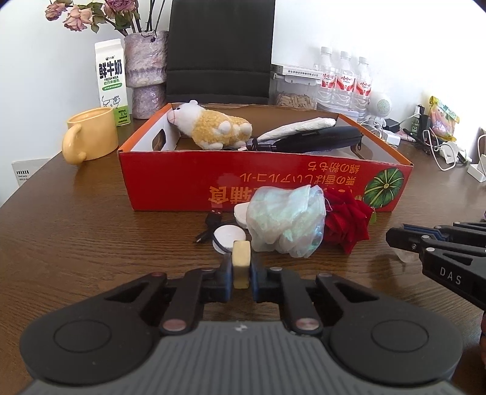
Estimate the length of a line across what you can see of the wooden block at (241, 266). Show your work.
Physical size ≈ 3.0 cm
Opposite edges: (241, 240), (241, 288)
Size in the image = 288 - 240 = 48 px
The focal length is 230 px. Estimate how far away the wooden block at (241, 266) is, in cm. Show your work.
Depth = focal length · physical size / size in the image = 230 · 3.0 / 48 = 14.4 cm
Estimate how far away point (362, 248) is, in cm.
20.2
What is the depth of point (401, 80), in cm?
53.4
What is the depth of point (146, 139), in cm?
24.8
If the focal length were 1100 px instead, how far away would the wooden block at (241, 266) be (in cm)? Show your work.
Depth = focal length · physical size / size in the image = 1100 · 3.0 / 48 = 68.8 cm
